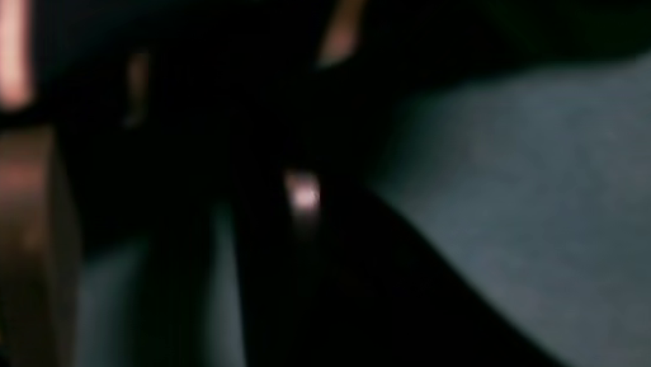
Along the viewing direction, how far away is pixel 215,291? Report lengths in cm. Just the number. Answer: 12
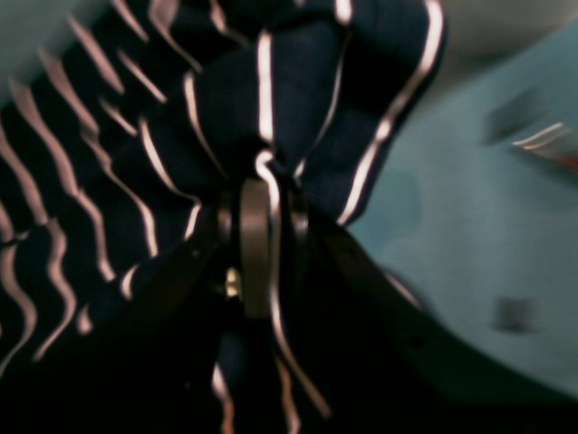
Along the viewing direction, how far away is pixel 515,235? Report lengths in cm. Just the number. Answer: 16
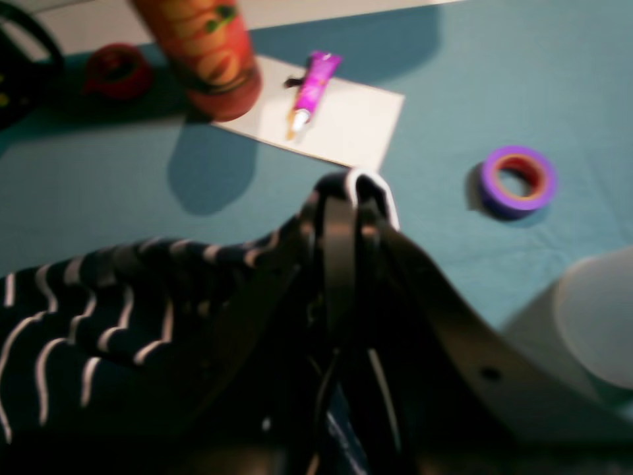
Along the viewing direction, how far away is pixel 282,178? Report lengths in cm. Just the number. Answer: 27
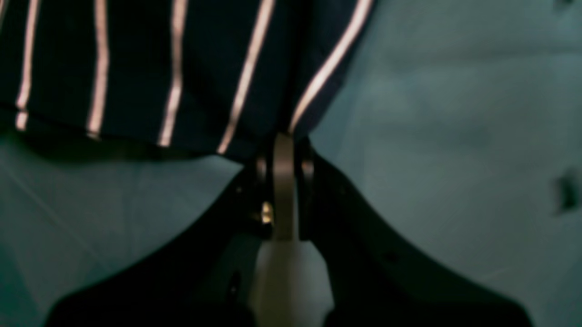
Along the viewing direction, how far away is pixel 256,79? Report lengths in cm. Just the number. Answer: 12
